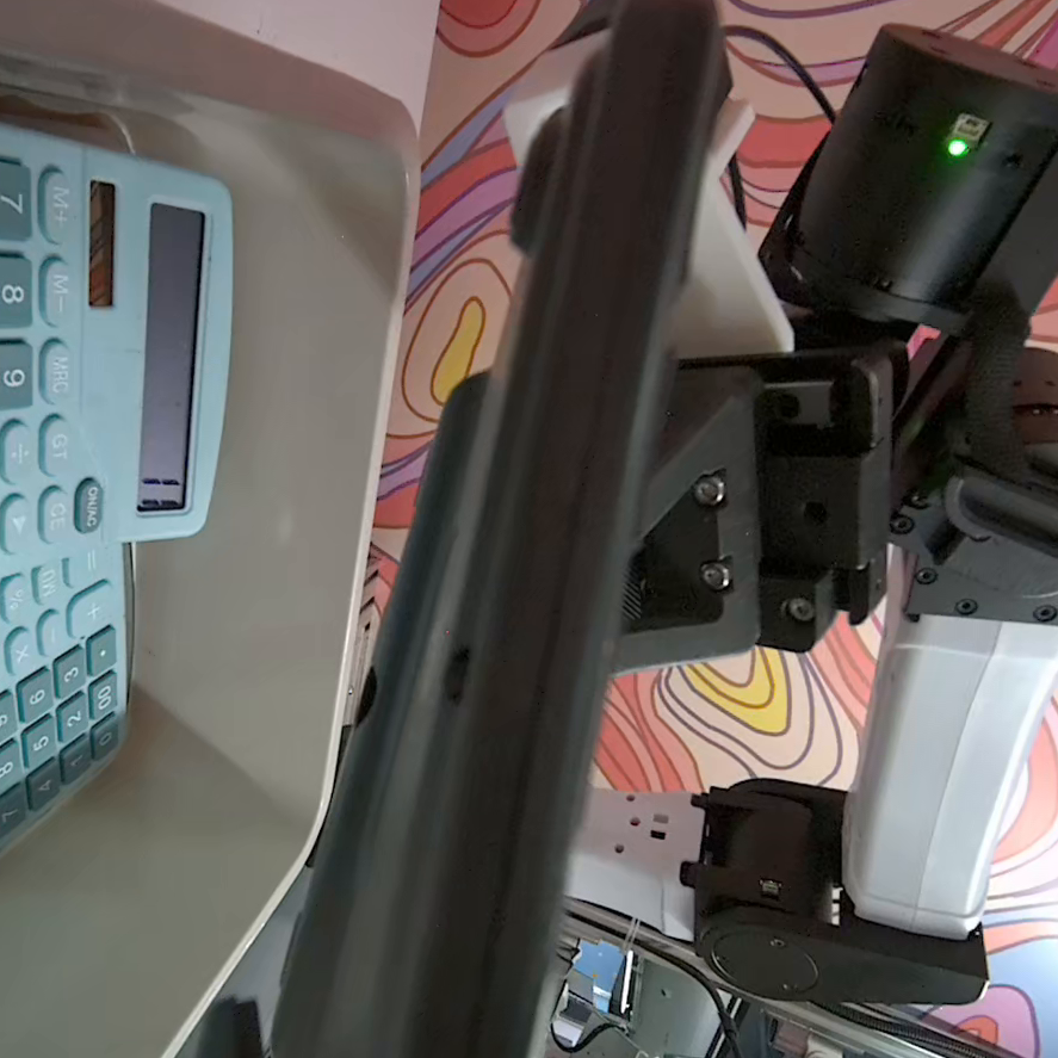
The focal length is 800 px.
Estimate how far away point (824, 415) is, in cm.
20.0
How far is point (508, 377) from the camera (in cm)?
6.5
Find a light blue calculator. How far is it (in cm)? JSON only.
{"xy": [49, 251], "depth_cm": 22.6}
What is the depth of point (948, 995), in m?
0.375
